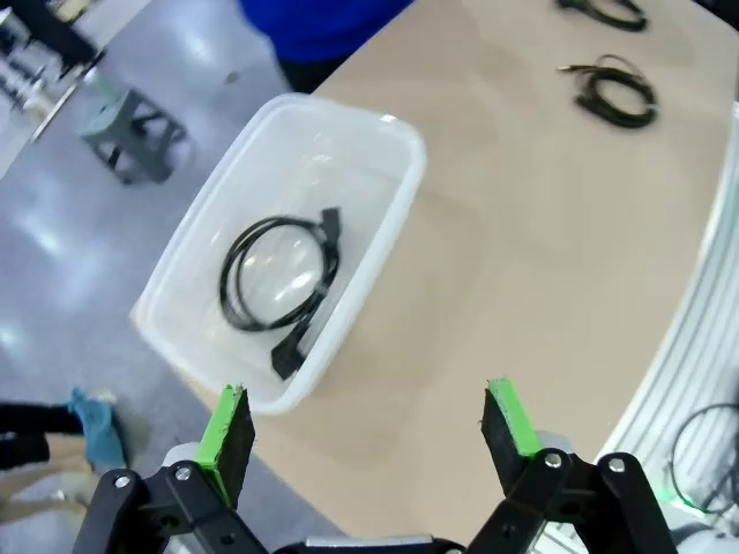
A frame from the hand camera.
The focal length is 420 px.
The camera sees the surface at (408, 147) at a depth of 16.9 in.
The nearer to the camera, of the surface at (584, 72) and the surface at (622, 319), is the surface at (622, 319).
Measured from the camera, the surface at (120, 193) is 71.5 in away.
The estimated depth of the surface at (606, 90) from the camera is 20.6 in.
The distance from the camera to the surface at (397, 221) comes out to 15.9 in.
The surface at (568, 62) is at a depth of 21.6 in.
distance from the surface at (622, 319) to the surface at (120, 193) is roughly 83.9 in
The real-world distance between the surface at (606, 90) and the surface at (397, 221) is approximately 17.0 in.
